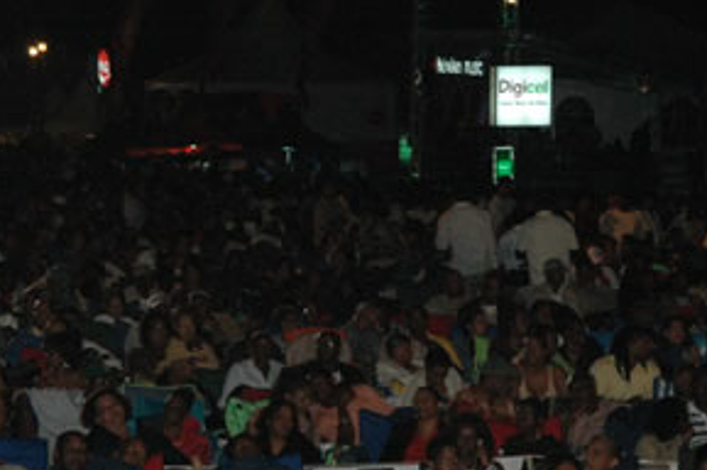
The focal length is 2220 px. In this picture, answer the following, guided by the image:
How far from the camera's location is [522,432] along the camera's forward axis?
11.3 metres

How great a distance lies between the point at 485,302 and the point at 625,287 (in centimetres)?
127

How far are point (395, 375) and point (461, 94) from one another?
81.4 feet

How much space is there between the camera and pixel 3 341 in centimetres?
1366

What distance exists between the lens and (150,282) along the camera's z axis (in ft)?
51.8

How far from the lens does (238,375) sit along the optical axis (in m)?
12.6

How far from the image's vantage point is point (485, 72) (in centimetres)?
3586

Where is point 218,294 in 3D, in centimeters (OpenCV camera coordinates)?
(-100, 45, 1652)

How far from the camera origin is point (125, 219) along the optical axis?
23976mm

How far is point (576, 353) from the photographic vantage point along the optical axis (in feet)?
43.5

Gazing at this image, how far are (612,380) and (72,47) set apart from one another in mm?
62166

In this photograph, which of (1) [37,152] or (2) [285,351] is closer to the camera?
(2) [285,351]

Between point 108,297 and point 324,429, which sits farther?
point 108,297

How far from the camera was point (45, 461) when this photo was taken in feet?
34.9

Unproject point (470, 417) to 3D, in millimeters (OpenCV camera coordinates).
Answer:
(568, 881, 10696)

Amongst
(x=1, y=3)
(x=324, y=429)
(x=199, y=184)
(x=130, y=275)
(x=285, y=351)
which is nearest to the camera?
(x=324, y=429)

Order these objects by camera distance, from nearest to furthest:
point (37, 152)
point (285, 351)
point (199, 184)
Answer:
1. point (285, 351)
2. point (199, 184)
3. point (37, 152)

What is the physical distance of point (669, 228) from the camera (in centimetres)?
2243

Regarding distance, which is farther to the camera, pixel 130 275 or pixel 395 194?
pixel 395 194

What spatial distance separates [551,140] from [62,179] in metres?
9.33

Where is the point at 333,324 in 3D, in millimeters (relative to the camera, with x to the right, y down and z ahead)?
(-130, 591, 14687)

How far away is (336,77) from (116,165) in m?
8.38

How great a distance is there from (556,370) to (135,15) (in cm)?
4289
